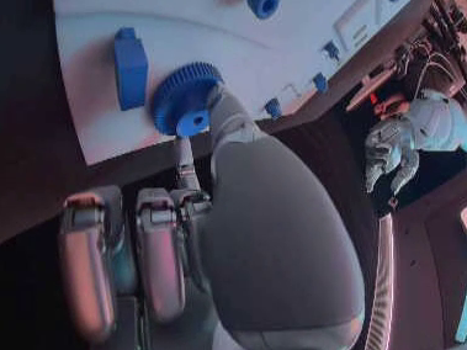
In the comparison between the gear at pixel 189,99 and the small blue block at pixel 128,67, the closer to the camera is the small blue block.
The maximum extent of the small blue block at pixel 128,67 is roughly 31 mm.
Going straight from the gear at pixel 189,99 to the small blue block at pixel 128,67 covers 59 mm.
